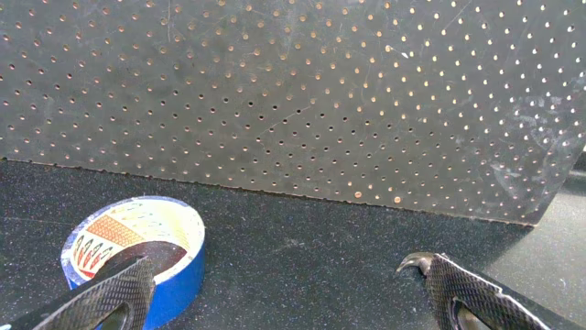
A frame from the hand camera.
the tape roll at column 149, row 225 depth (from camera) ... 0.254 m
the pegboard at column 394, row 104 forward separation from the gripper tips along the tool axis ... 0.249 m
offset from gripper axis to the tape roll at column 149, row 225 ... left: 0.123 m / down: 0.089 m
